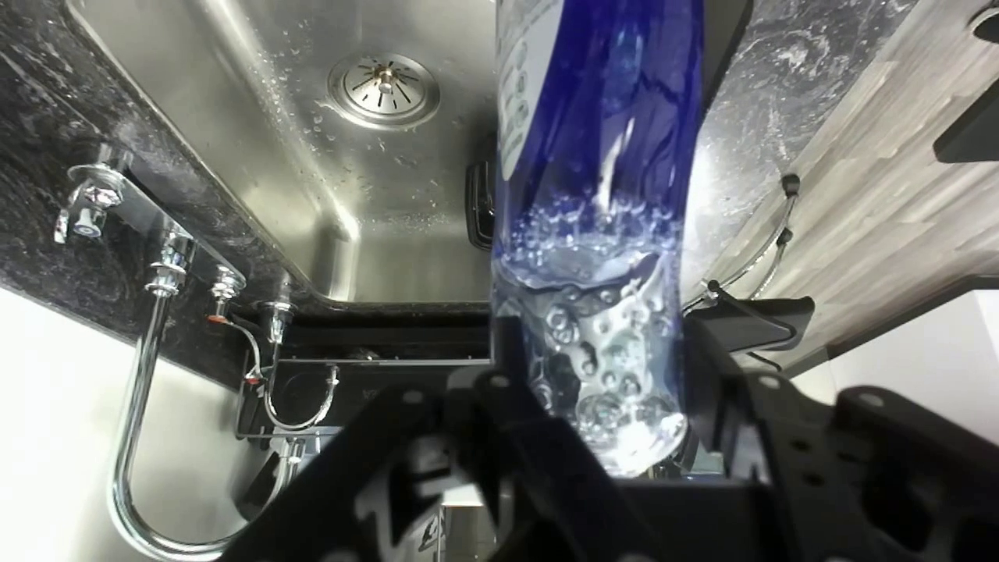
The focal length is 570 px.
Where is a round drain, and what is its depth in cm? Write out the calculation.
Location: (383, 88)
Endpoints: (329, 90), (438, 90)
Size in the image = 438 − 329 = 109 px
Physical size ≈ 11.2 cm
Depth = focal length × physical size / size in the image = 570 × 11.2 / 109 = 58.6 cm
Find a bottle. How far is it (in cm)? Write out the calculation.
Location: (598, 57)
Endpoints: (494, 234), (681, 238)
Size in the image = √((681 − 494)² + (238 − 234)²) = 187 px
Physical size ≈ 5.1 cm
Depth = focal length × physical size / size in the image = 570 × 5.1 / 187 = 15.5 cm
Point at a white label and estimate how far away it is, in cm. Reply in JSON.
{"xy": [535, 36], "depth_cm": 15.6}
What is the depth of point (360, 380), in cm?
76.7
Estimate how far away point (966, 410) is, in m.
3.035
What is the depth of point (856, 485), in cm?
11.2
